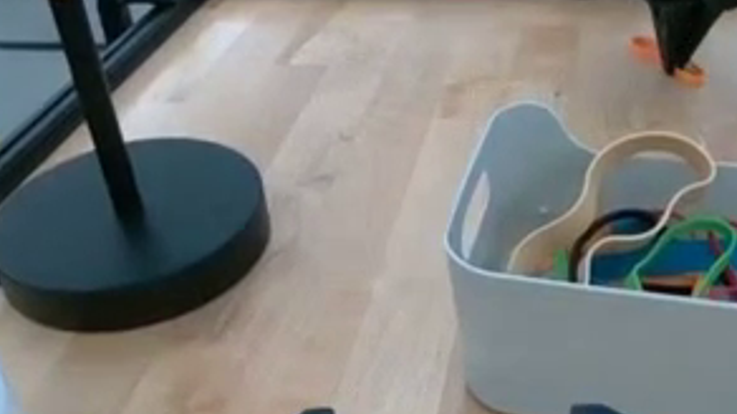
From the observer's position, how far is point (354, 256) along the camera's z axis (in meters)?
0.445

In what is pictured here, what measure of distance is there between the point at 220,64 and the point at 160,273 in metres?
0.302

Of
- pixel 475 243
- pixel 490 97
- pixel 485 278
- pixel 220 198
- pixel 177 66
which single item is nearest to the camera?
pixel 485 278

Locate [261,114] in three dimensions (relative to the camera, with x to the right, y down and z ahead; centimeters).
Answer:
(-7.6, -6.4, 59.2)

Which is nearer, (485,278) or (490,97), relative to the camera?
(485,278)

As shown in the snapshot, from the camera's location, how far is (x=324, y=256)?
44.7cm

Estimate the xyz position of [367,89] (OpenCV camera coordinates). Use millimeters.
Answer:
(-1, -84, 609)

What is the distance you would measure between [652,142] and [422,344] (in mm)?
145

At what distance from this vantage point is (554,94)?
0.582 meters

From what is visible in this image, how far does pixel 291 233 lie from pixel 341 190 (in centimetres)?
5.0

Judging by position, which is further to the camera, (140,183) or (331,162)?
(331,162)

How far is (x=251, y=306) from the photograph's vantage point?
41.7 cm

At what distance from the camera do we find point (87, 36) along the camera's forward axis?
395mm

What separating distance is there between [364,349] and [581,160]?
141mm

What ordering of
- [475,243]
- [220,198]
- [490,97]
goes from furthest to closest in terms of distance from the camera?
[490,97]
[220,198]
[475,243]

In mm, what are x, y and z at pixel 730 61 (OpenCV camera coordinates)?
(262, -104, 601)

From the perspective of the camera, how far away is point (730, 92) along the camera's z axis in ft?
1.853

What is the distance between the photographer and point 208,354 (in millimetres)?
390

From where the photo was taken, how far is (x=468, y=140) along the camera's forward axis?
1.766 feet

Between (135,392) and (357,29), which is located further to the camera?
(357,29)

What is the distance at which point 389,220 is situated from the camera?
469 millimetres

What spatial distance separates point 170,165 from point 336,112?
0.464 feet

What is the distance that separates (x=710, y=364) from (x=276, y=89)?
409mm
